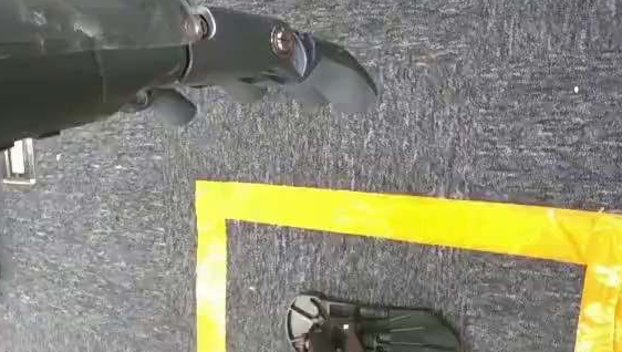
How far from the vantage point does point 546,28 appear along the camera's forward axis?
1.180 ft

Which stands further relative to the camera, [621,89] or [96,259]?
[96,259]

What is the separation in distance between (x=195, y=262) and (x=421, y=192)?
23.9 centimetres

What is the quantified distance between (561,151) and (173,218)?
0.35 meters

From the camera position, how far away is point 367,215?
0.42 m

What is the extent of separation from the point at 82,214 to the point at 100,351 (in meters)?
0.17

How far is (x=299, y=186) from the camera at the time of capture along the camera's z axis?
17.19 inches

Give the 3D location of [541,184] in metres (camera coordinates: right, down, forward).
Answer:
(0.168, 0.007, 0.368)

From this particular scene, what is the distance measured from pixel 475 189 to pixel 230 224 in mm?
225

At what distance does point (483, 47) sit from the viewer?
0.38m

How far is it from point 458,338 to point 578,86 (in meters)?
0.21

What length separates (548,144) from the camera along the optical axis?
36.5cm

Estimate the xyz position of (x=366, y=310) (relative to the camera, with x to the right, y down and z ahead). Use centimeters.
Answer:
(4.8, 11.8, 41.4)

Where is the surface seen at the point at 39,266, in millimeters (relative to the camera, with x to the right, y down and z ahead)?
(-350, 115, 568)

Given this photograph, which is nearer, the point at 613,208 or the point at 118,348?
the point at 613,208

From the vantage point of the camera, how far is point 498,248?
1.248 feet

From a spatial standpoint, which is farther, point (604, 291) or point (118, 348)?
point (118, 348)

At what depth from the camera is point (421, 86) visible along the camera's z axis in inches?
15.45

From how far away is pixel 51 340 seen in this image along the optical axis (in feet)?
1.87

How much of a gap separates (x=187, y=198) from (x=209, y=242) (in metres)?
0.05

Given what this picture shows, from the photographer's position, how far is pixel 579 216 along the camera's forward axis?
1.184ft
